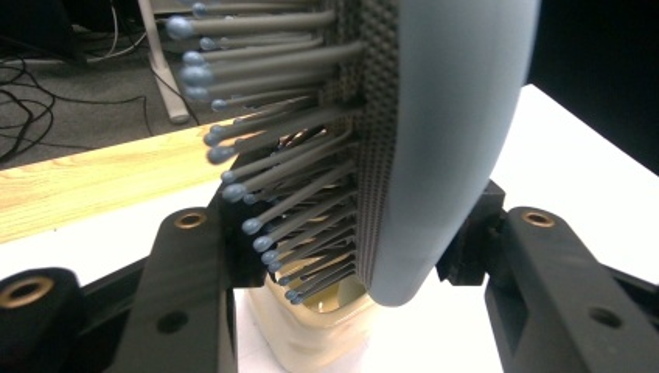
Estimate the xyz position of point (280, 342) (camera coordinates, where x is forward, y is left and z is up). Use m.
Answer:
(0.182, 0.027, -0.084)

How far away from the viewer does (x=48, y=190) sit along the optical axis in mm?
300

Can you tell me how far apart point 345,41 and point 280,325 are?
5.51 inches

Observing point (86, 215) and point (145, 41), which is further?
point (145, 41)

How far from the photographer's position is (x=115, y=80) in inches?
56.06

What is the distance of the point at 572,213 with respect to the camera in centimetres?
35.2

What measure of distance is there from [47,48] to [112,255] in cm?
145.9

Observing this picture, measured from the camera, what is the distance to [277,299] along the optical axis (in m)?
0.144

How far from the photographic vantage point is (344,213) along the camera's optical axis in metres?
0.080

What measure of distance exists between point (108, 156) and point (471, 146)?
374mm

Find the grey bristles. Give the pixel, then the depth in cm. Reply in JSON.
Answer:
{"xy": [282, 173], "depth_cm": 6.9}

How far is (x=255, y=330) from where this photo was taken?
23.4 centimetres

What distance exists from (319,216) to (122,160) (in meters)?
0.324

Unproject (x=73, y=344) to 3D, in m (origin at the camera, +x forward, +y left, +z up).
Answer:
(0.060, 0.046, -0.028)

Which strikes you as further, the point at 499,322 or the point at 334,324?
the point at 334,324

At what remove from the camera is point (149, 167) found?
0.332 metres

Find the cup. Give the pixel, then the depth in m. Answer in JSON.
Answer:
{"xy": [317, 333], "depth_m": 0.143}

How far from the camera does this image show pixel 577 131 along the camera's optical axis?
0.447m

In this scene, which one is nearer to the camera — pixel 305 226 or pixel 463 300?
pixel 305 226
